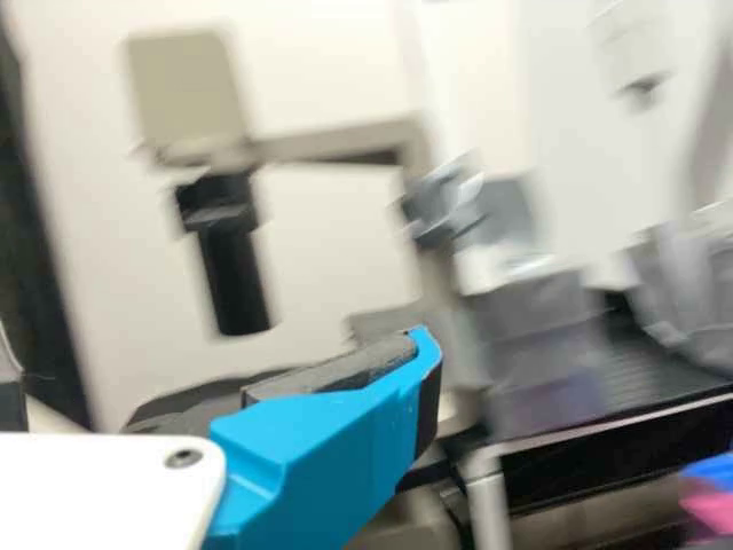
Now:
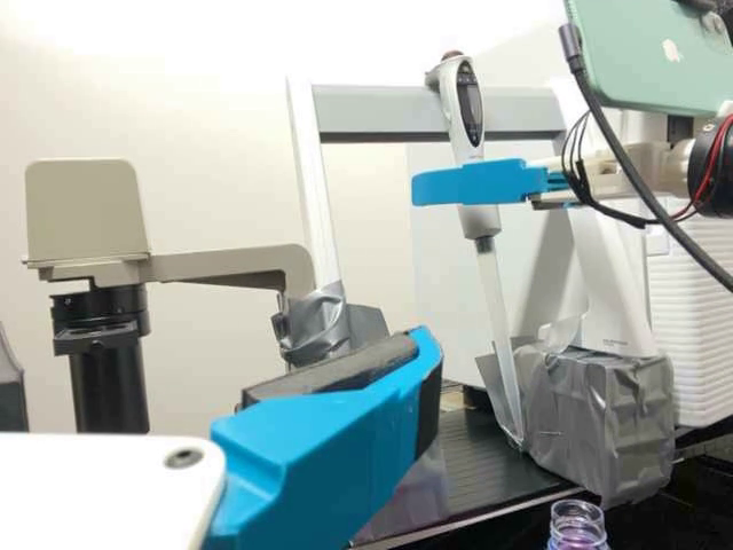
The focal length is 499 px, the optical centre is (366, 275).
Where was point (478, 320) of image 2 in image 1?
[611, 212]
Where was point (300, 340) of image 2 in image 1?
[425, 225]
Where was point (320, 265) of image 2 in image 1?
[437, 138]
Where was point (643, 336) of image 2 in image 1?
out of view
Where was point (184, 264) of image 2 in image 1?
[294, 143]
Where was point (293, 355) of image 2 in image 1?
[418, 243]
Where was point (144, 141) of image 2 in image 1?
hidden
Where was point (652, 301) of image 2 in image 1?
out of view
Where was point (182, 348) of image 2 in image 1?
[284, 270]
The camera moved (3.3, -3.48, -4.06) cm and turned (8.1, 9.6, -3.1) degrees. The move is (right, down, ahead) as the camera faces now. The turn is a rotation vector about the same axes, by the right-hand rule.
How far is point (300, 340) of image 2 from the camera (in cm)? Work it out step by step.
Same point in image 1: (425, 225)
Lens distortion: small
Corrected for the turn = (425, 225) rotated by (-8.1, -9.6, 3.1) degrees = (342, 297)
Shift in y = 297 - 340 = -43 px
Pixels from centre = 297 - 275 = 22 px
Depth = (focal length * move down - pixels from centre * move ahead) / shift = (499 * (-3.48) - 22 * (-4.06)) / (-43) = (-1736.52 - (-89.32)) / (-43) = -1647.2 / (-43) = 38.3 cm
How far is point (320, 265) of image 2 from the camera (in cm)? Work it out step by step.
Same point in image 1: (437, 138)
Lens distortion: small
Corrected for the turn = (437, 138) rotated by (-8.1, -9.6, 3.1) degrees = (357, 214)
Shift in y = 214 - 265 = -51 px
Pixels from centre = 214 - 275 = -61 px
Depth = (focal length * move down - pixels from centre * move ahead) / shift = (499 * (-3.48) - (-61) * (-4.06)) / (-51) = (-1736.52 - 247.66) / (-51) = -1984.18 / (-51) = 38.9 cm
